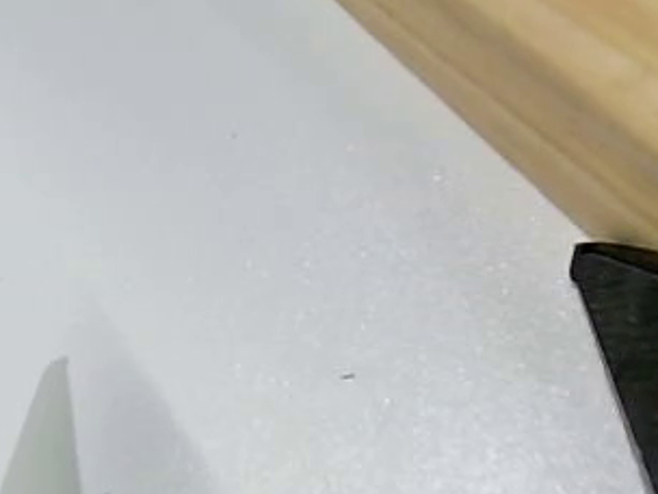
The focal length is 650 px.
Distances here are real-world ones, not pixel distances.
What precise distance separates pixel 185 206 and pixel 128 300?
0.022 meters

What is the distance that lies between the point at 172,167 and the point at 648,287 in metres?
0.096

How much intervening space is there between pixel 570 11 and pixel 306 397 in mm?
71

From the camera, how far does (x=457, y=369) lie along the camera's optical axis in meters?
0.101

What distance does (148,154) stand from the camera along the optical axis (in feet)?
0.467

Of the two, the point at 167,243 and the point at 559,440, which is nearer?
the point at 559,440

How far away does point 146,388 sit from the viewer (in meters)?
0.114

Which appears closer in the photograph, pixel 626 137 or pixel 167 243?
pixel 626 137

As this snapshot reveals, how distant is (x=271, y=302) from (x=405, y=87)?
0.169 feet

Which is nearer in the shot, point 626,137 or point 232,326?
point 626,137

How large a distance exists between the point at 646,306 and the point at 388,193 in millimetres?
54

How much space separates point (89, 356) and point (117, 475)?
0.024 meters

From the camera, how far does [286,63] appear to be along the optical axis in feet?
0.475

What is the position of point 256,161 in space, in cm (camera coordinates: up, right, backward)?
(1.8, -1.5, -13.3)

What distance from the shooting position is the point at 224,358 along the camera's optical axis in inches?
4.43

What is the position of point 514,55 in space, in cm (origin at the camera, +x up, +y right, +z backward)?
(2.9, 2.8, -10.0)

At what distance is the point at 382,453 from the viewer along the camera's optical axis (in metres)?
0.098

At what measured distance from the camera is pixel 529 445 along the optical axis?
94 millimetres

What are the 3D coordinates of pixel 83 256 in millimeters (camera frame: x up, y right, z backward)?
(-2, -51, -132)

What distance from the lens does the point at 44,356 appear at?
0.123 m

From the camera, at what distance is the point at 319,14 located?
0.492 feet
